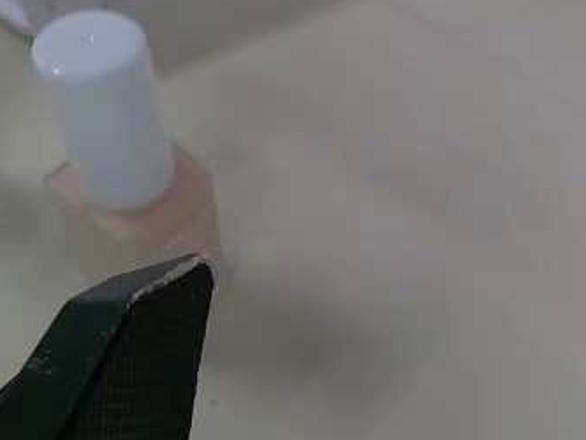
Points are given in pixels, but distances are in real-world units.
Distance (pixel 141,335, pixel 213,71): 0.239 metres.
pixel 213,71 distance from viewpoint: 0.303 metres.
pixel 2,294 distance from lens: 0.238 metres.
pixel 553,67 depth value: 0.307 metres.
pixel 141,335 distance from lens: 0.077 metres.
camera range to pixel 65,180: 0.189 metres.
